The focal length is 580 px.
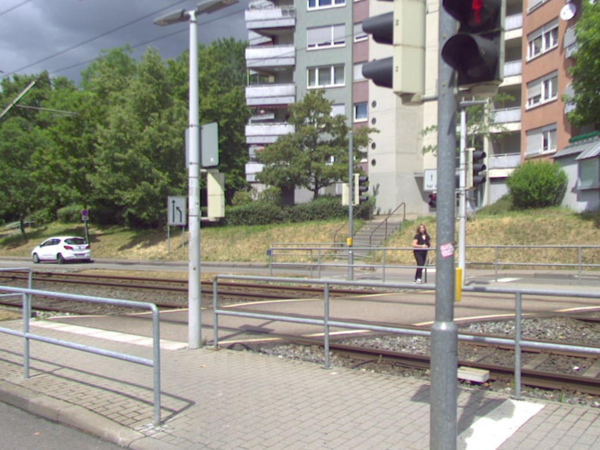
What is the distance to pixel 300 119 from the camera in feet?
117

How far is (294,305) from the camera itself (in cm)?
1060

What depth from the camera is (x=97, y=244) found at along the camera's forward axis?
3850 cm

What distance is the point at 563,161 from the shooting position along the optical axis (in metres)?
28.8

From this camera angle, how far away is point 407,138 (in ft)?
125

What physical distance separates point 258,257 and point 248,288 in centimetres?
1175

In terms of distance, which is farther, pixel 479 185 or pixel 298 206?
pixel 298 206

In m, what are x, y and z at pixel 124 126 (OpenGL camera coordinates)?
(-9.93, 5.43, -33.12)

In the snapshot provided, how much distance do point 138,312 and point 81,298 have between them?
3972mm

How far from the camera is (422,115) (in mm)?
38786

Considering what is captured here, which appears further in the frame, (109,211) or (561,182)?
(109,211)

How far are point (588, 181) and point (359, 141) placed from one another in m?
14.4

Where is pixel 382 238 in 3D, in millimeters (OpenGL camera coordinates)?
(3717, -563, -25927)

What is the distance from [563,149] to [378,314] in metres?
24.1

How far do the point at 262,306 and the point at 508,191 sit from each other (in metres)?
28.8

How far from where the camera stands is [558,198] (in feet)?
94.3

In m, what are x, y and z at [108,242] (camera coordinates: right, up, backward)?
(-12.48, -1.12, -38.05)

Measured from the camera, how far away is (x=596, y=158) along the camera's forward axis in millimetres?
24738

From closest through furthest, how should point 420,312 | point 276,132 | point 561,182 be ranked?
1. point 420,312
2. point 561,182
3. point 276,132

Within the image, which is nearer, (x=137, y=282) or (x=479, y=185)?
(x=479, y=185)

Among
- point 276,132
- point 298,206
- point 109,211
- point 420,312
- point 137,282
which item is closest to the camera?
point 420,312

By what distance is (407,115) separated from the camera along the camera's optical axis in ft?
125

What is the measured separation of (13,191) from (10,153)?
283cm
